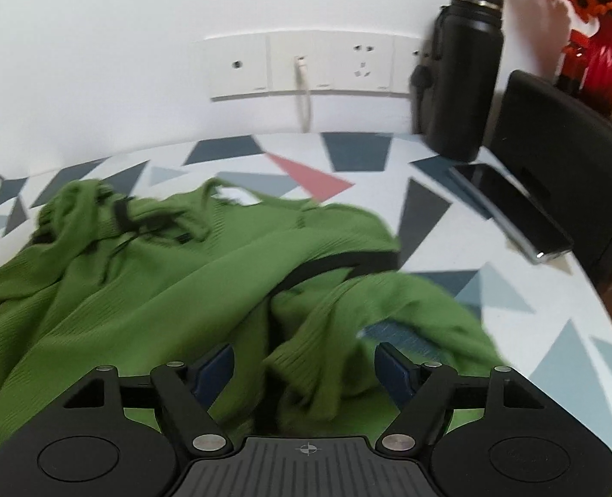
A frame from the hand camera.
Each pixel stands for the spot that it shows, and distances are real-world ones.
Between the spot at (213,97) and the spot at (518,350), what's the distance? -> approx 47.7 cm
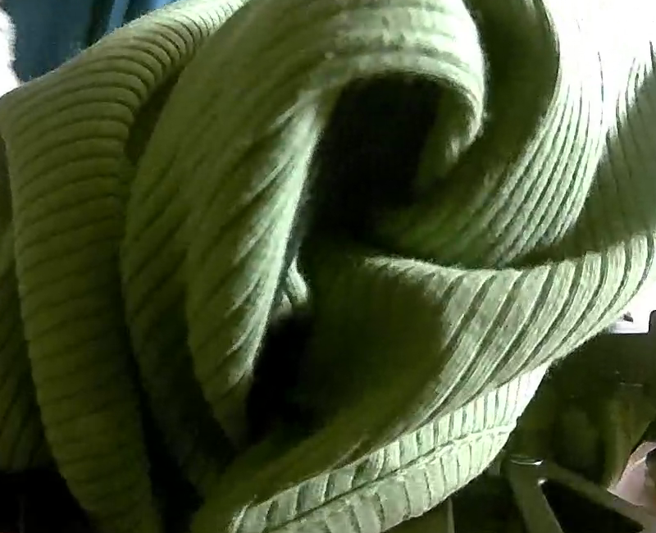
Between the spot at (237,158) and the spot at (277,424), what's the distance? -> approx 3.4 cm
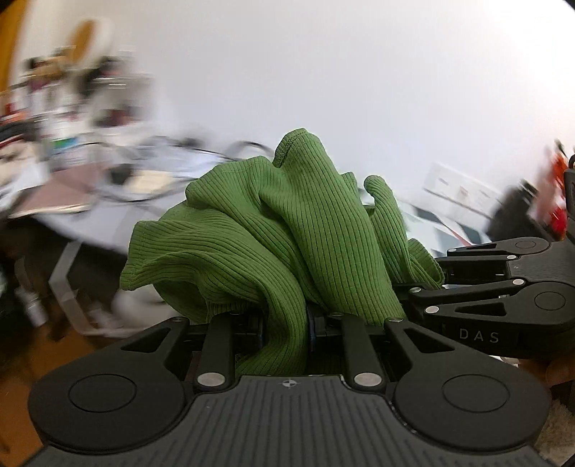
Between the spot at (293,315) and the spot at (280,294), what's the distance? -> approx 1.0 cm
